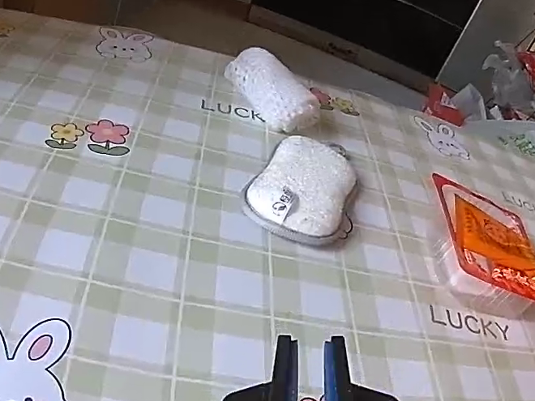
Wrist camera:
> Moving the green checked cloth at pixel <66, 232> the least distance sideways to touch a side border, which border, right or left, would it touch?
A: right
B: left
B
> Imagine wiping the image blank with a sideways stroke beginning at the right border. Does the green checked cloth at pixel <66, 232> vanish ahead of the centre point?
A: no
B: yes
A
